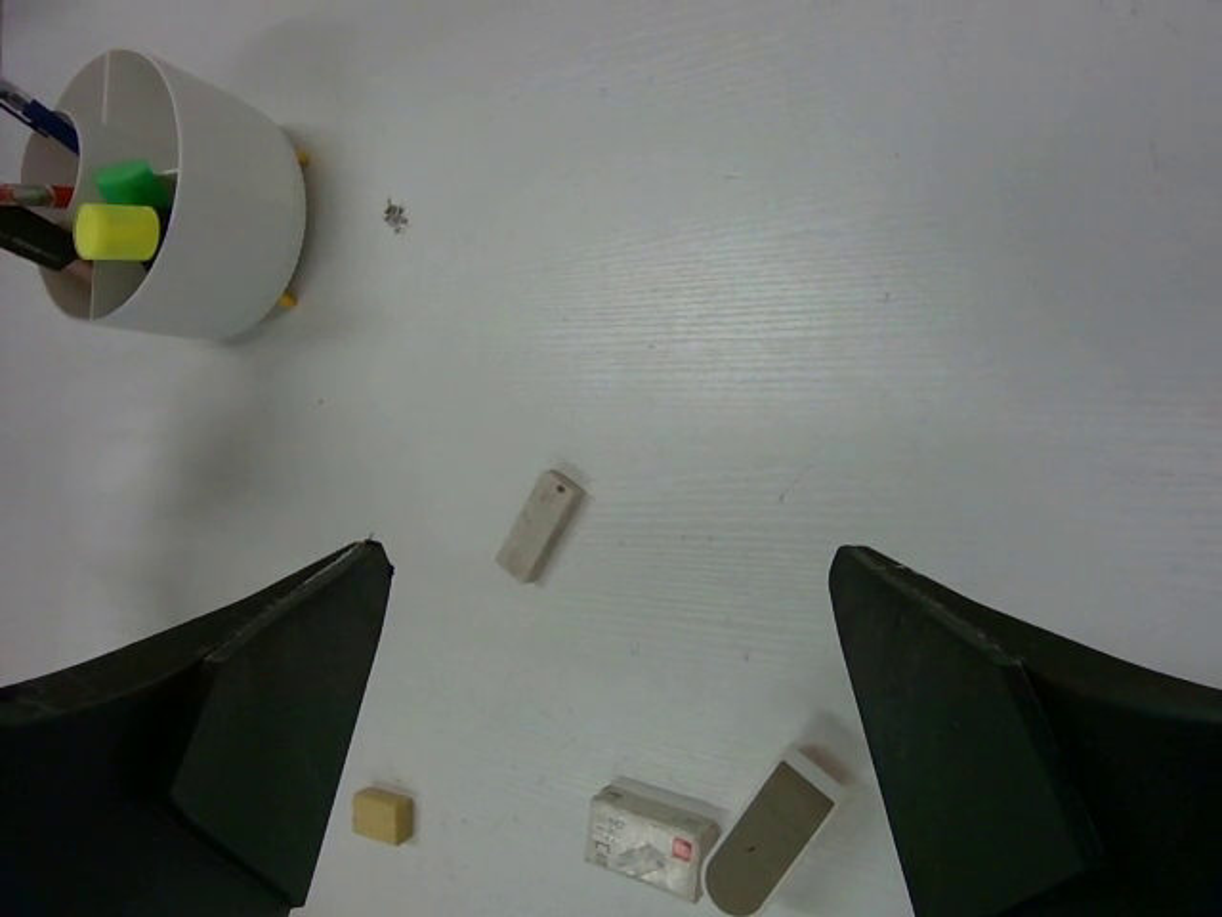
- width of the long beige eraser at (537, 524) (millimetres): 23
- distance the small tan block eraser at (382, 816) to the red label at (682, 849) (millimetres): 177
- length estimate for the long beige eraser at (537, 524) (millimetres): 55
